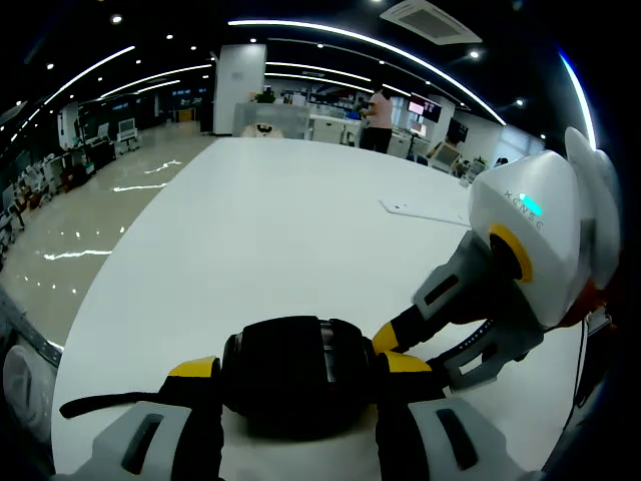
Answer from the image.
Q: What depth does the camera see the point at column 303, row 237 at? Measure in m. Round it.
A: about 0.3 meters
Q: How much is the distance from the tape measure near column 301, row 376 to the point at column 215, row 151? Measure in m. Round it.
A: about 0.7 meters
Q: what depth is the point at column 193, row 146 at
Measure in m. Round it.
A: about 3.4 meters
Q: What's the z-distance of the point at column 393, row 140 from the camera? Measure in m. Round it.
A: about 2.9 meters
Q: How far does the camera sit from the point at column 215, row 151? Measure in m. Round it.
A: about 0.6 meters
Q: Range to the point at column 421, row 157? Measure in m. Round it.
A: about 2.6 meters
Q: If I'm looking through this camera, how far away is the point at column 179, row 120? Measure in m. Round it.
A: about 4.4 meters
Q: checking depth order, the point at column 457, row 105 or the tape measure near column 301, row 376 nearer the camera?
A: the tape measure near column 301, row 376
